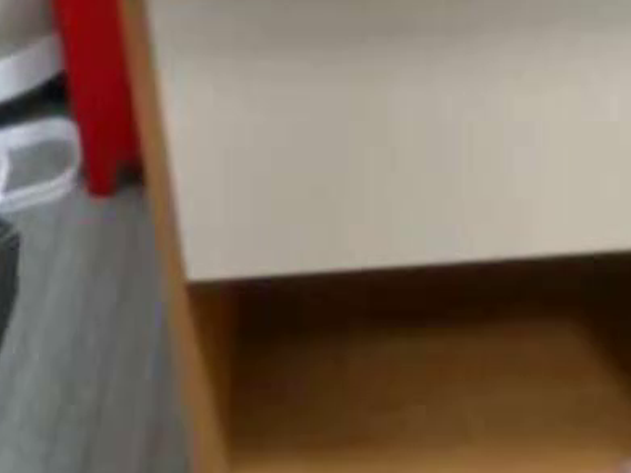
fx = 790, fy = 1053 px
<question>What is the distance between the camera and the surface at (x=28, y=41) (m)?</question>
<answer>1.033 m.</answer>
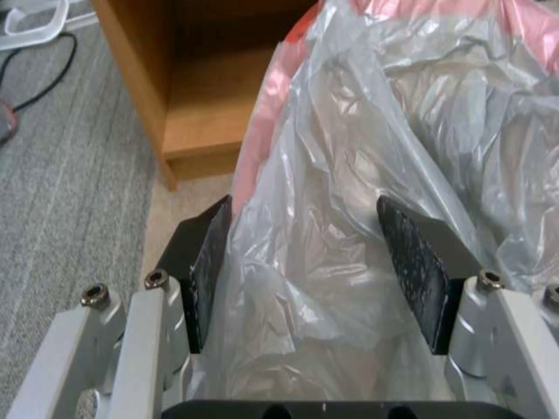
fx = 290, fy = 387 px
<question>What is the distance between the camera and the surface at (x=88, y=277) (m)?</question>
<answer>0.426 m.</answer>
